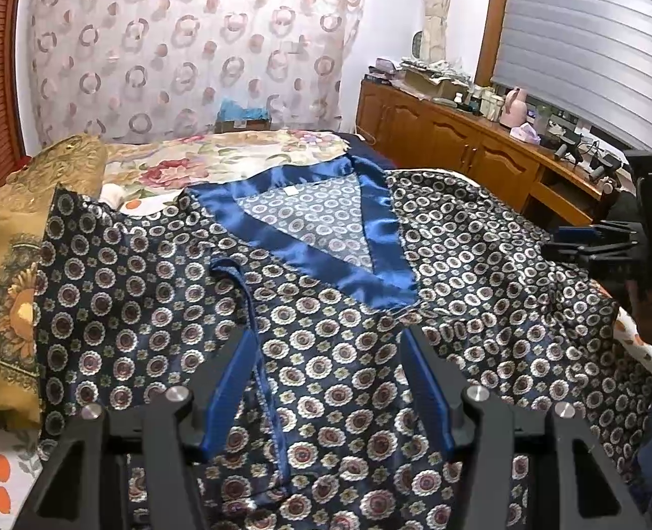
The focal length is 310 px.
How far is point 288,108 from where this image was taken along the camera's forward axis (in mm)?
1931

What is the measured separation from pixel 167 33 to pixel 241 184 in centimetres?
181.2

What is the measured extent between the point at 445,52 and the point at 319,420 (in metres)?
2.32

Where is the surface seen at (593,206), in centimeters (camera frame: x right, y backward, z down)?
(109.5, -90.1, -22.6)

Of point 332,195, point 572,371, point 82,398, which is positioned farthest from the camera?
point 332,195

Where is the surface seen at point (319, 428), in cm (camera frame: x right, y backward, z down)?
(-0.4, -15.0, 8.8)

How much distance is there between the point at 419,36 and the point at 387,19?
0.27 metres

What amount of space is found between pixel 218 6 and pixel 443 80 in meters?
1.43

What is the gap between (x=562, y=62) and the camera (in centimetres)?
103.8

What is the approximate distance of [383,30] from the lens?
1.78m

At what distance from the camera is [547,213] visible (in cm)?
116.2

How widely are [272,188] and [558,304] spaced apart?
1.115 feet

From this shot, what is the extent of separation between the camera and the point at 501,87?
1473mm

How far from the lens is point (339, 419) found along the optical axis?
0.15m

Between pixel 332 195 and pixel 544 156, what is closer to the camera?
pixel 332 195

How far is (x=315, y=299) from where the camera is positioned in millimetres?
225

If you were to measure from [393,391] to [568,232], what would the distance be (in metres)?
0.27

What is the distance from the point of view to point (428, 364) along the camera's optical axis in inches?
3.46

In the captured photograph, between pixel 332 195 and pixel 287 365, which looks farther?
pixel 332 195

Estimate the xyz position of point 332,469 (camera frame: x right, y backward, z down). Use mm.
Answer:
(3, -127, 99)

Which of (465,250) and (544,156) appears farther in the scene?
(544,156)

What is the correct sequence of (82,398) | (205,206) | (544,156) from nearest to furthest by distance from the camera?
(82,398), (205,206), (544,156)

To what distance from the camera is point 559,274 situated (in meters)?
0.27
